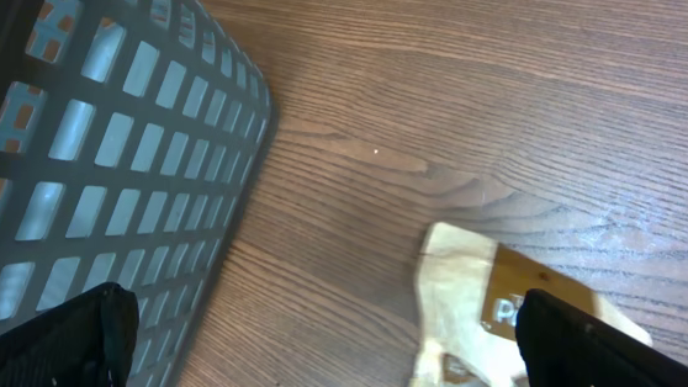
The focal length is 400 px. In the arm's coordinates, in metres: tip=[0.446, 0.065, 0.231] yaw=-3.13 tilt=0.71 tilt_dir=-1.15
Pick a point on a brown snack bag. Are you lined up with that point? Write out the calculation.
Brown snack bag: at (471, 263)
Going straight down, the gripper lands at: (416, 260)
Gap right in the image ~ 0.040 m
Gap up in the image ~ 0.001 m
Image right, in the arm's axes = (cos(yaw), sin(yaw)) = (cos(-3.13), sin(-3.13)) = (-1.000, -0.012)
Image up, in the arm's axes = (-sin(yaw), cos(yaw)) = (0.012, -1.000)
Move = gap right * image right + gap up * image up = 0.040 * (-1.000, -0.012) + 0.001 * (0.012, -1.000) = (-0.040, -0.001) m
Target = tip + move = (0.446, 0.065) + (-0.040, -0.001) = (0.406, 0.064) m
Length of the move = sqrt((-0.040)**2 + (-0.001)**2) = 0.040 m
Lined up (within 0.02 m)? 0.040 >= 0.02, so no
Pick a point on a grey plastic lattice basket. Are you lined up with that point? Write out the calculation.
Grey plastic lattice basket: at (101, 109)
Going straight down, the gripper lands at: (416, 260)
Gap right in the image ~ -0.114 m
Gap up in the image ~ 0.071 m
Image right, in the arm's axes = (cos(yaw), sin(yaw)) = (cos(-3.13), sin(-3.13)) = (-1.000, -0.012)
Image up, in the arm's axes = (-sin(yaw), cos(yaw)) = (0.012, -1.000)
Move = gap right * image right + gap up * image up = -0.114 * (-1.000, -0.012) + 0.071 * (0.012, -1.000) = (0.115, -0.070) m
Target = tip + move = (0.446, 0.065) + (0.115, -0.070) = (0.561, -0.005) m
Length of the move = sqrt(0.115**2 + (-0.070)**2) = 0.135 m
Lined up (within 0.02 m)? 0.135 >= 0.02, so no
